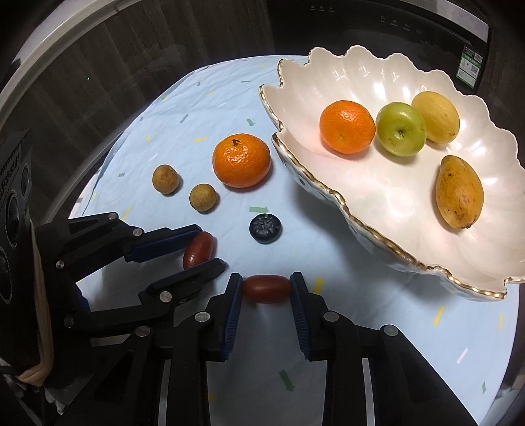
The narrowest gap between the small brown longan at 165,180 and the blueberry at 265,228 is 8.3 cm.
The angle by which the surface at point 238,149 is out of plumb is 73°.
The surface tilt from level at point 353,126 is 55°.
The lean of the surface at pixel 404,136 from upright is 27°.
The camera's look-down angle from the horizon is 60°.
